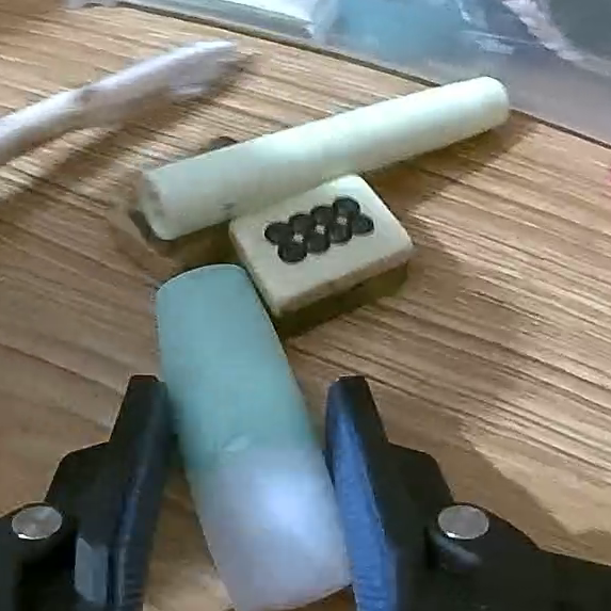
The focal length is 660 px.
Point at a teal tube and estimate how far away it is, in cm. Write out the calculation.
Location: (242, 414)
Opposite edges: (182, 457), (310, 419)
Apparent span = √((310 - 182)² + (457 - 419)²) = 134 px
Real span ≈ 2.3 cm
Distance = focal length · real span / apparent span = 660 · 2.3 / 134 = 11.3 cm
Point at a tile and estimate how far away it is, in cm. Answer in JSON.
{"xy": [322, 237], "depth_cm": 14.0}
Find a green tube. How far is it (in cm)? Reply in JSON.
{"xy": [328, 154], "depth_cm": 15.0}
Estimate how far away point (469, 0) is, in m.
0.168
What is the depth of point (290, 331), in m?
0.144
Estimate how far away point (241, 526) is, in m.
0.100
